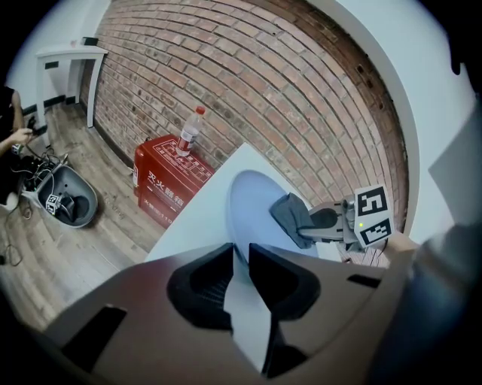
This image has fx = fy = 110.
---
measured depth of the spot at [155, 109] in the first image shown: 452 mm
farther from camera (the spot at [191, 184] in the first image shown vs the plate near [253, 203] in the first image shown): the spot at [191, 184] in the first image shown
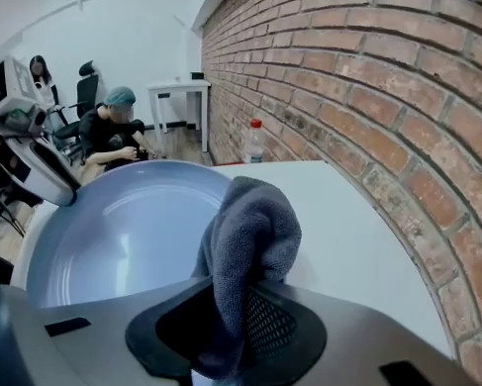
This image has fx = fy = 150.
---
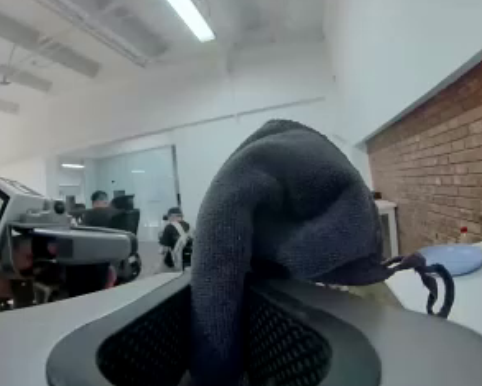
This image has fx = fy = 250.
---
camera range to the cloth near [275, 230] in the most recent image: 105 mm
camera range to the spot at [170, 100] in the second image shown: 1901 mm
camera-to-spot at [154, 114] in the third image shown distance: 3559 mm
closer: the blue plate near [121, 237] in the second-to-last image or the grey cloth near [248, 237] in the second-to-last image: the grey cloth
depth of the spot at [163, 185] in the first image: 452 mm
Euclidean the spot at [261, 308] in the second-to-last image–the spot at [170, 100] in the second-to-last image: 2549 mm
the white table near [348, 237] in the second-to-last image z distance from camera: 186 mm
